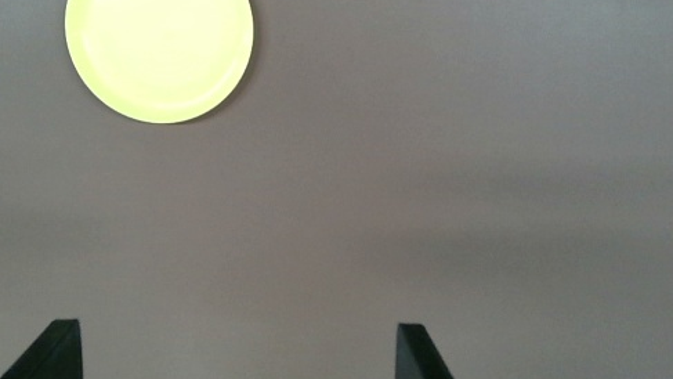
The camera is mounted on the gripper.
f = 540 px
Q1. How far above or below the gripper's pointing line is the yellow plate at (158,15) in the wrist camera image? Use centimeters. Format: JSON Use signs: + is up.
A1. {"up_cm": 14.1}

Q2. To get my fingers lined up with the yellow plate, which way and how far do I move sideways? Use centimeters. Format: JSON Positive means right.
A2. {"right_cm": -10.7}

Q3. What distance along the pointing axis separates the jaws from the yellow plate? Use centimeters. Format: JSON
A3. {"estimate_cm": 38.8}

